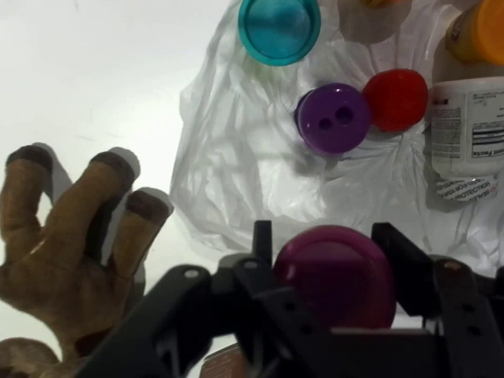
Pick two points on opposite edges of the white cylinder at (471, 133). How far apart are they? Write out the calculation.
True span ≈ 8.1 cm
Edge pixels: (469, 79), (474, 198)
Span in pixels = √((474 - 469)² + (198 - 79)²) = 119 px
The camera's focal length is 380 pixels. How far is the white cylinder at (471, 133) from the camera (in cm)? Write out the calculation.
Depth = focal length · true span / span in pixels = 380 · 8.1 / 119 = 25.9 cm
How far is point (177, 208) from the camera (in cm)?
25.3
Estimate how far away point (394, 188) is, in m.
0.304
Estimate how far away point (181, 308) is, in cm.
10.2
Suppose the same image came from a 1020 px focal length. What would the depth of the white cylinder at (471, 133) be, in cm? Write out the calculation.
Depth = focal length · true span / span in pixels = 1020 · 8.1 / 119 = 69.4 cm
